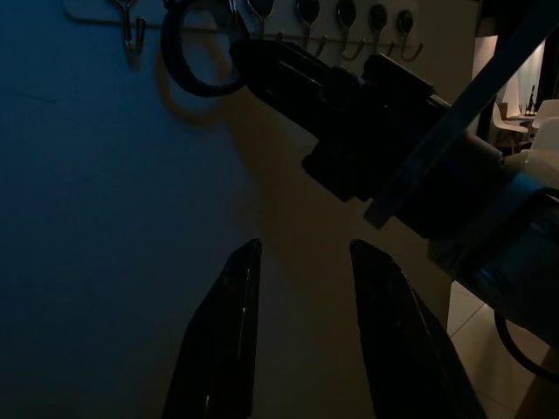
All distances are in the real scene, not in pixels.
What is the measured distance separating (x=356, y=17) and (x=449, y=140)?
216 millimetres

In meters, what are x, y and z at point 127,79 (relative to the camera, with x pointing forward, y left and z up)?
(0.184, 0.081, 0.070)

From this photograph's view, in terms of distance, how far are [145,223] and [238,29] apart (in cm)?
12.1

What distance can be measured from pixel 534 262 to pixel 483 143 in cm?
4.8

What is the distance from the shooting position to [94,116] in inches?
6.98

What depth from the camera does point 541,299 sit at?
12.3cm

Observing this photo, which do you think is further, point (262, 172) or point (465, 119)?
point (262, 172)

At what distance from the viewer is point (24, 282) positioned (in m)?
0.17

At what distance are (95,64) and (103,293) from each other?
12.3 centimetres

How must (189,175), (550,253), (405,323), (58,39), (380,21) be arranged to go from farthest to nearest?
(380,21) → (189,175) → (58,39) → (550,253) → (405,323)

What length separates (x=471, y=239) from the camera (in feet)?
0.44

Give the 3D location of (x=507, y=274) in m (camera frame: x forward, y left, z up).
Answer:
(0.126, -0.084, -0.024)

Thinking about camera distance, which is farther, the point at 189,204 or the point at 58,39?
the point at 189,204

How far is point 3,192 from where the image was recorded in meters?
0.16

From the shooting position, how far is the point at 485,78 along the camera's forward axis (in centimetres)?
11.4

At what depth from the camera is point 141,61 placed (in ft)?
0.61

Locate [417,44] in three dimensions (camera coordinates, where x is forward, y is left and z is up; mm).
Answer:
(356, -144, 172)

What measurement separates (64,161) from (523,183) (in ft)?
0.66

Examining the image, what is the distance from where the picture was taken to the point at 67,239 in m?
0.18

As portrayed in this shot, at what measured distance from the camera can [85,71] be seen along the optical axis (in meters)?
0.17

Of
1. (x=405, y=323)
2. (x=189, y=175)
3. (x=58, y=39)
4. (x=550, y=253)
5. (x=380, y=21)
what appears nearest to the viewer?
(x=405, y=323)

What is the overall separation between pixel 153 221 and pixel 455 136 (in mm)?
165

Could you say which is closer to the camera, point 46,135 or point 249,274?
point 249,274
